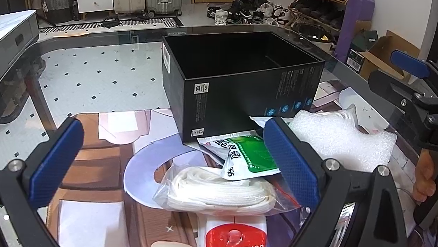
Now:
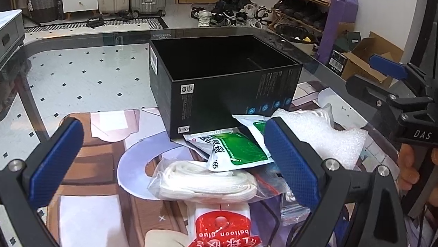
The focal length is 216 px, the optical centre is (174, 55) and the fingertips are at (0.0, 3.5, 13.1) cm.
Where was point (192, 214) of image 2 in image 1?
[203, 226]
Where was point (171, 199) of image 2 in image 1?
[180, 210]
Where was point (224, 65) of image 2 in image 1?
[241, 64]
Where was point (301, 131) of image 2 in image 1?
[326, 135]
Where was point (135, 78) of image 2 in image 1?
[150, 78]
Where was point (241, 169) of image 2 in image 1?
[259, 177]
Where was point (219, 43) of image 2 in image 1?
[236, 39]
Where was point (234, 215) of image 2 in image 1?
[249, 228]
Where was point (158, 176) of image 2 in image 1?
[167, 184]
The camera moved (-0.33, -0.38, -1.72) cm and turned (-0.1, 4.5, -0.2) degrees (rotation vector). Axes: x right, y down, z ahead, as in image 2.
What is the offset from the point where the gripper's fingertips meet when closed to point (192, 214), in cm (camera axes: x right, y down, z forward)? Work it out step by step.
Same point in image 1: (203, 226)
Lens distortion: too large to triangulate
Estimated depth ≈ 13.8 cm
Right of the camera ≈ 1.4 cm
Down from the camera ≈ 12.7 cm
From the fingertips = (right, down, depth) - fingertips = (1.4, 12.7, 13.8) - (0.0, 3.5, 13.1) = (1.4, 9.2, 0.7) cm
Is that point where the fingertips would close? no
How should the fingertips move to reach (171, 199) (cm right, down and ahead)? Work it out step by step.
Same point in image 1: (180, 210)
Lens distortion: too large to triangulate
Estimated depth ≈ 13.1 cm
Right of the camera ≈ -0.2 cm
Down from the camera ≈ 10.4 cm
From the fingertips = (right, down, depth) - fingertips = (-0.2, 10.4, 13.1) - (0.0, 3.5, 13.1) = (-0.2, 6.9, 0.0) cm
Is that point where the fingertips would close? no
